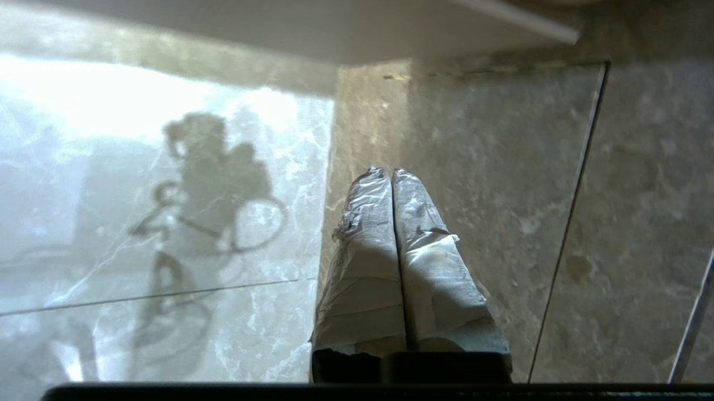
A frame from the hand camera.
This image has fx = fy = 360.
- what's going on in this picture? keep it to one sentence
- a gripper with two tape-wrapped fingers points at marble-look tiles, with a dark, blurry shadow or reflection on the bright glossy area to the left.
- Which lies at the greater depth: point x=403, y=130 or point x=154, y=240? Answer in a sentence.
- Between point x=403, y=130 and point x=154, y=240, the object deeper in the scene is point x=154, y=240.
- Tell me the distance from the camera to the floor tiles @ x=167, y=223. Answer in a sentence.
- The floor tiles @ x=167, y=223 are at a depth of 0.56 metres.
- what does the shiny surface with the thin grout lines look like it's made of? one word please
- stone
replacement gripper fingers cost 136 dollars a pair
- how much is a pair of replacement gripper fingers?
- a pair costs 136 dollars.
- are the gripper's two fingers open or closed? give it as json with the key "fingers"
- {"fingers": "closed"}
